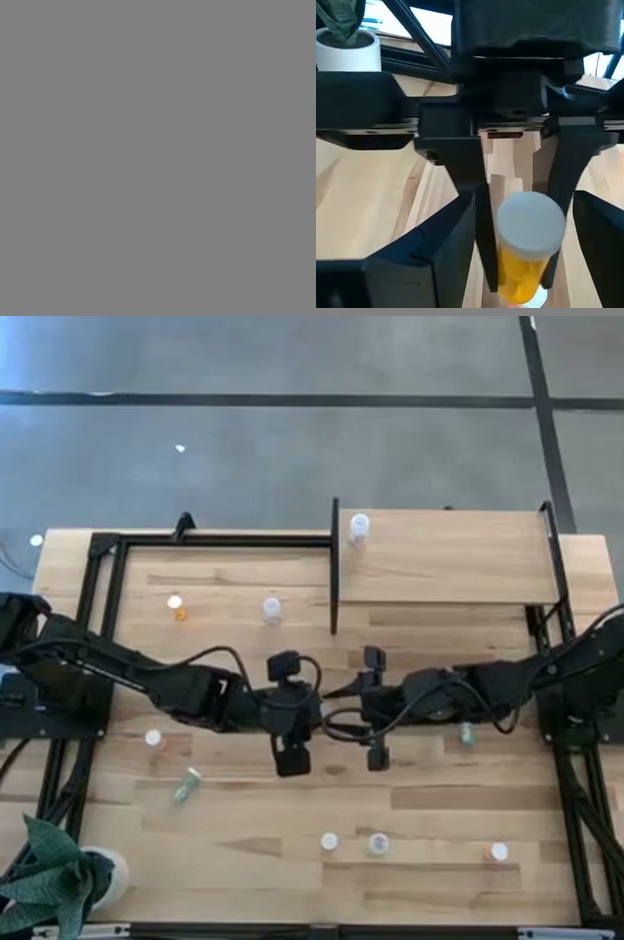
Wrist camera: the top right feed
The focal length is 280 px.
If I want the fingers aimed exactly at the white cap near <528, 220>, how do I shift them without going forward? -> Left 0.001 meters, then down 0.007 meters.
